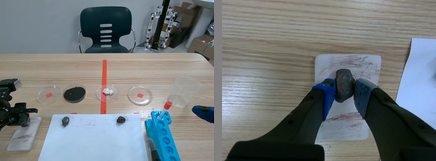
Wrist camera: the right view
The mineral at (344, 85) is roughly 1.8 cm across.
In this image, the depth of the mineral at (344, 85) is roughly 13.3 cm.
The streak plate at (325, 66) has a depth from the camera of 12.1 cm.
